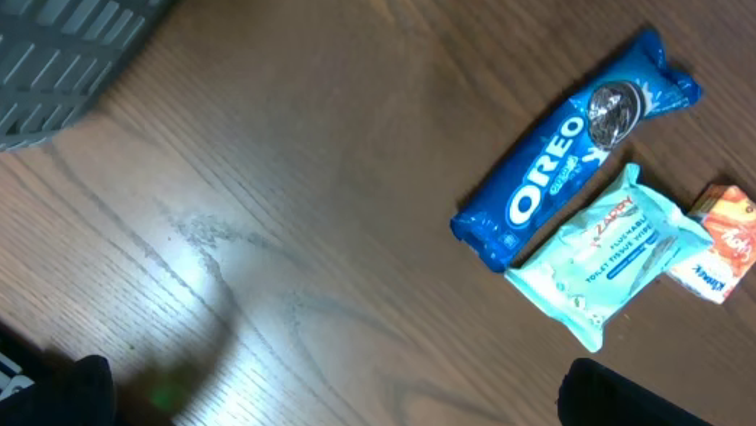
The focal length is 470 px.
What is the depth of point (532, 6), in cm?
34.1
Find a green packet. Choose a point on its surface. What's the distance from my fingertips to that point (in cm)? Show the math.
Where the fingertips would meet: at (328, 384), depth ≈ 9.5 cm
Green packet: at (630, 236), depth ≈ 32.3 cm
Ahead = object depth − fingertip depth = 32.3 − 9.5 = 22.8 cm
Right of the fingertips ≈ 20.6 cm
Down from the fingertips ≈ -2.1 cm
Total distance = √(ahead² + right² + down²) = √(22.8² + 20.6² + (-2.1)²) = 30.8 cm
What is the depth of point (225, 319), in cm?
37.9
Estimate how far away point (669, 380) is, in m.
0.38
